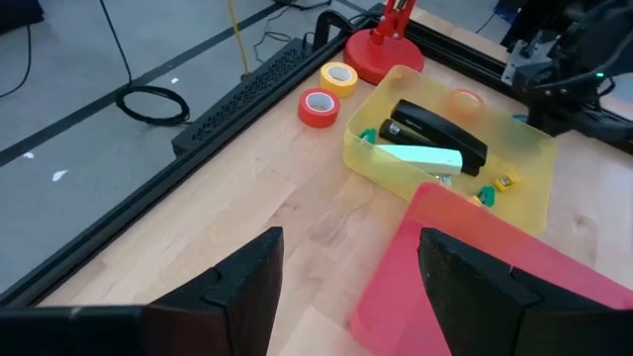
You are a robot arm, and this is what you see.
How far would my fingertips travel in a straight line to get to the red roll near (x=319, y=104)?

40.0 cm.

